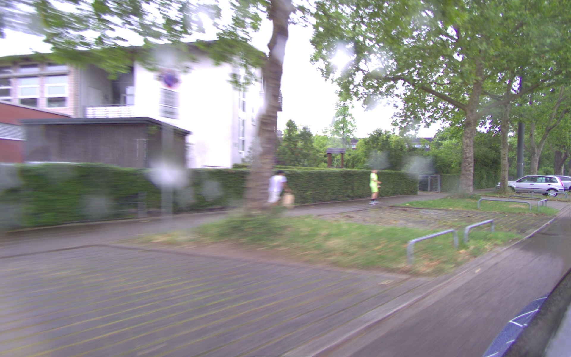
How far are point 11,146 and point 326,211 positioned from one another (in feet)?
51.0

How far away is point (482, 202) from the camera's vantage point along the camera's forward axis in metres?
13.9

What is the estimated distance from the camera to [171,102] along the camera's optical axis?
6089 millimetres

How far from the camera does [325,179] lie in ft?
44.0

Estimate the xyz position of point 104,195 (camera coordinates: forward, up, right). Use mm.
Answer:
(7828, -512, -4699)

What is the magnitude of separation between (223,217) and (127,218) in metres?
3.18

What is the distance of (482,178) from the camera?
92.9 feet

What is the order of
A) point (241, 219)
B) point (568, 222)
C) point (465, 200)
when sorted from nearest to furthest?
point (241, 219), point (568, 222), point (465, 200)

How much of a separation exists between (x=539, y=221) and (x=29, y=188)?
48.5 feet

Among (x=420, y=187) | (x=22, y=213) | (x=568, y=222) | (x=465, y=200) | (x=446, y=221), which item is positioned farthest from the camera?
(x=420, y=187)

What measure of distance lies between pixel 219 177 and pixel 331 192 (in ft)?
19.3

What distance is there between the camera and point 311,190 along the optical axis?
1292cm

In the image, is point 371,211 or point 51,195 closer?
point 51,195

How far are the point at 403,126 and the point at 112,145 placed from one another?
21091 mm

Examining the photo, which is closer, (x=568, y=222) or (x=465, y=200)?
(x=568, y=222)

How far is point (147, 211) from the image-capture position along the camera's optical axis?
8909 millimetres

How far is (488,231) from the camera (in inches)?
278

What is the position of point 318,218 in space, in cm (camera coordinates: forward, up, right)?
(873, -122, 110)

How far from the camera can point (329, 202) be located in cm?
1350

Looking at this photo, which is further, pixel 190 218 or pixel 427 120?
pixel 427 120

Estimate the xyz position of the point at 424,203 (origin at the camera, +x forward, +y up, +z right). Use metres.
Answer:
(13.41, -1.24, 6.48)

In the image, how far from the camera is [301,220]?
7940 millimetres

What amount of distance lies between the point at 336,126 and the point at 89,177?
3170 cm
